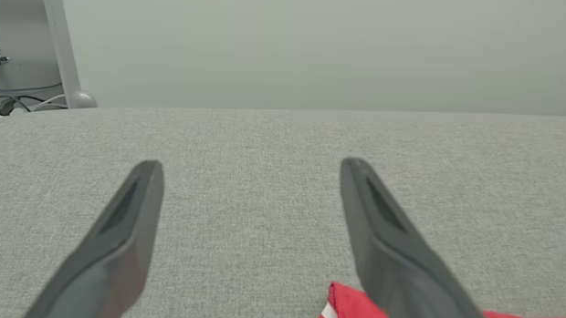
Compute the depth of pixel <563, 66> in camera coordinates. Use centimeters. It's about 62.2 cm away.
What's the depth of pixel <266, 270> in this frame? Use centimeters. I'd estimate 26.7 cm.
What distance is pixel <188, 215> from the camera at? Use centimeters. Somewhere near 29.9 cm.
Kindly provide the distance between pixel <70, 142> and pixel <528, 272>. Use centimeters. It comes to 34.7 cm.
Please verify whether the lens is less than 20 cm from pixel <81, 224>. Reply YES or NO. NO.
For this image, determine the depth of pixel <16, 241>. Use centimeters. Approximately 27.2 cm.
